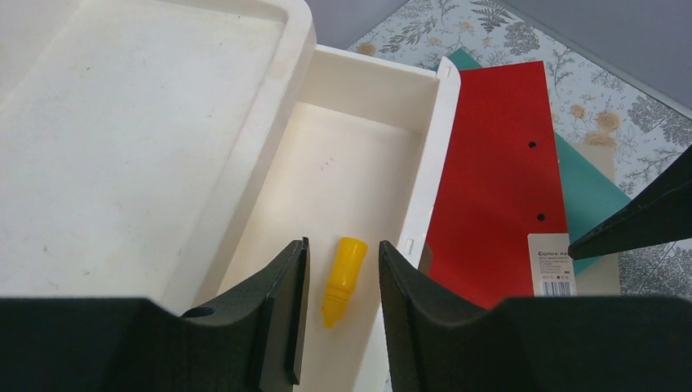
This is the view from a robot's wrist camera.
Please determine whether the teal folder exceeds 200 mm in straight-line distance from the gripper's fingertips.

yes

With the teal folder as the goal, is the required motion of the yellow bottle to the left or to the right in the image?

right

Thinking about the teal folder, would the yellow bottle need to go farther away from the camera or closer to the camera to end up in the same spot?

farther

